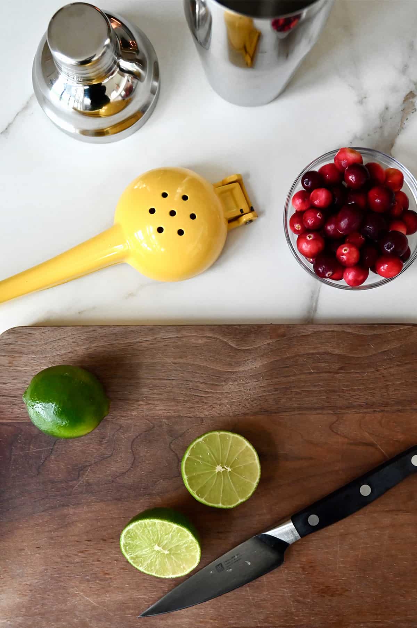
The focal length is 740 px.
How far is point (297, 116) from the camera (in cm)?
51.1
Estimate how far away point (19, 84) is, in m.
0.514
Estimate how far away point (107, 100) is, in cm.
48.0
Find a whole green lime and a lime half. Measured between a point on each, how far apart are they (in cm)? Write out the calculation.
Whole green lime: pixel (66, 401), depth ≈ 45.9 cm
Lime half: pixel (161, 543), depth ≈ 47.8 cm
Difference across the image ≈ 11.1 cm
Depth difference = 47.8 − 45.9 = 1.9 cm
Total distance = √(difference across the image² + depth difference²) = √(11.1² + 1.9²) = 11.3 cm
